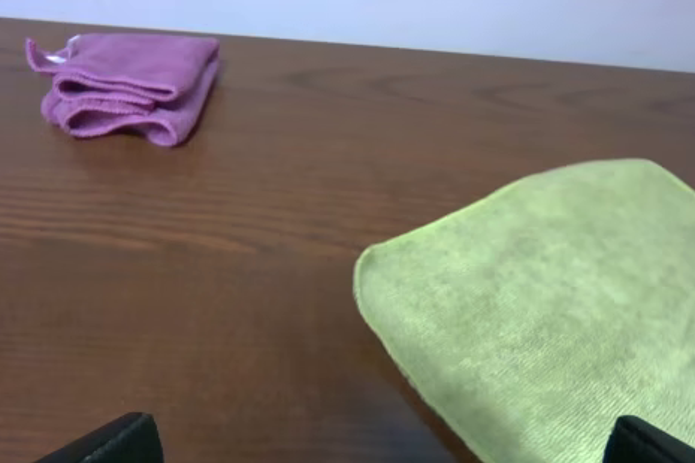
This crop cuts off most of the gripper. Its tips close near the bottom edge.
The lateral and vertical move bringing the gripper in line with the cloth at pixel (133, 79) is 186 mm to the left and 41 mm up.
The cloth at pixel (133, 79) lies ahead of the gripper tips, along the gripper axis, by 321 mm.
